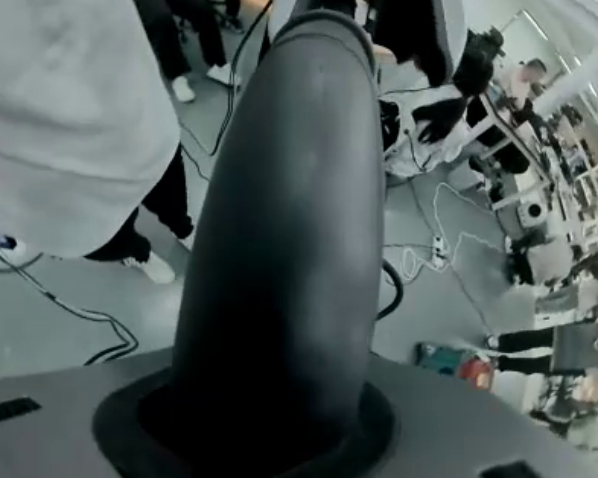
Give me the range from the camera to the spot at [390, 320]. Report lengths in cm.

143.3 centimeters.

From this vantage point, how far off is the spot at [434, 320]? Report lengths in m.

Roughly 1.579 meters.

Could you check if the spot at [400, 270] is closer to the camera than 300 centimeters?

Yes.

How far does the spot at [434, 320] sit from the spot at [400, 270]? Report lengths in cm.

roughly 47.7 centimeters

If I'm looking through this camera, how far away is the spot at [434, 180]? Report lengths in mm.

The spot at [434, 180] sits about 1963 millimeters away.

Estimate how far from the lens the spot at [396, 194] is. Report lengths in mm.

1715 millimeters from the camera.

